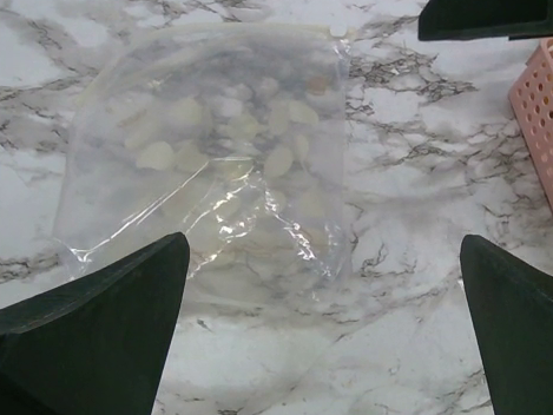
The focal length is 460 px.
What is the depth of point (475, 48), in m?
0.514
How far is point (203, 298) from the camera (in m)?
0.362
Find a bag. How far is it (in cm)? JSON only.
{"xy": [208, 138], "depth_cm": 41.5}
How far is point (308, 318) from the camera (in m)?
0.372
